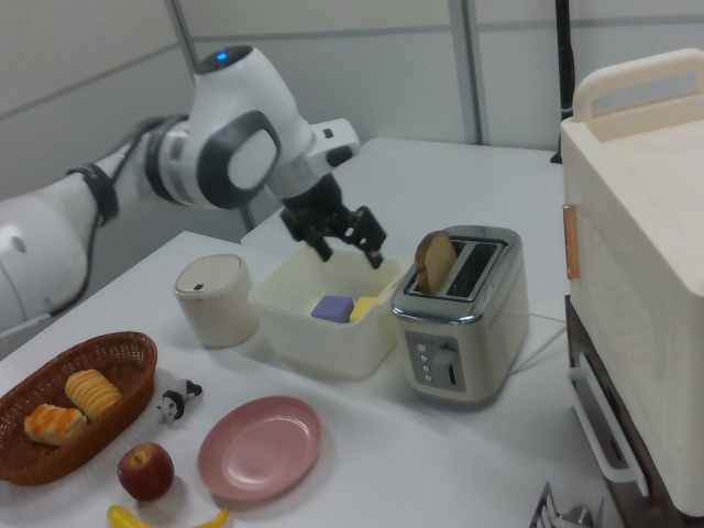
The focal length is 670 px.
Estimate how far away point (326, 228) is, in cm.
87.2
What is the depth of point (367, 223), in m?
0.853
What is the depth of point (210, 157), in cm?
68.0
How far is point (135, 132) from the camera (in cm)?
75.8
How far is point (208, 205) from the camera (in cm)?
72.0
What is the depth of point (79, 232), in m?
0.598
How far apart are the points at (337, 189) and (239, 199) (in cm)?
17.1
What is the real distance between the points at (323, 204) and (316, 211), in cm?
1.4
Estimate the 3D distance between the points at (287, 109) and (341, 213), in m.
0.165
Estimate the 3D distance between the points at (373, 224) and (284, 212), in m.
0.134
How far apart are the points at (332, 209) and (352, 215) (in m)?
0.027
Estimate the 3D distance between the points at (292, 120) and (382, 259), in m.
0.242
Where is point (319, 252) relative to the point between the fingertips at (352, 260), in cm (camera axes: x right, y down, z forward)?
-4.7, -1.1, 0.9
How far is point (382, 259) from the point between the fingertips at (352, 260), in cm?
5.7
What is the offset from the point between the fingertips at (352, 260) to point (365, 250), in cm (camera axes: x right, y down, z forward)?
1.7, -1.3, -6.7
